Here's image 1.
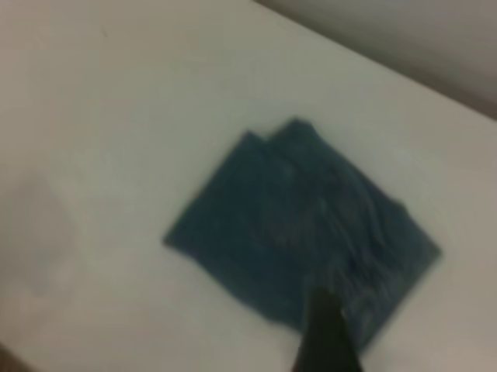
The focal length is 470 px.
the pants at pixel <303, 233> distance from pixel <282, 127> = 14 centimetres
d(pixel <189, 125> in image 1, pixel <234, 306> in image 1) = 24 centimetres
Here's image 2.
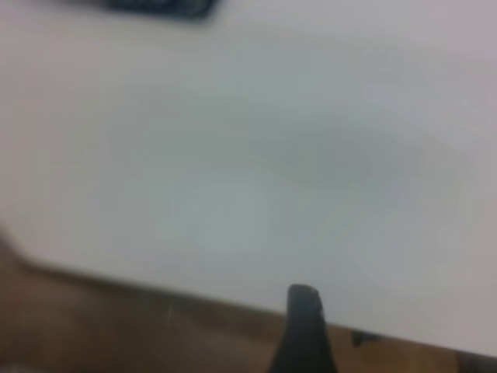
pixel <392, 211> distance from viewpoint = 39 centimetres
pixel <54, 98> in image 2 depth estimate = 42 centimetres
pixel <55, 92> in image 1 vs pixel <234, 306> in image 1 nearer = pixel <234, 306> in image 1
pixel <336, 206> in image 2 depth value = 40 centimetres
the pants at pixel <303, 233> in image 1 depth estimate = 58 centimetres
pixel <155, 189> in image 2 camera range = 40 centimetres
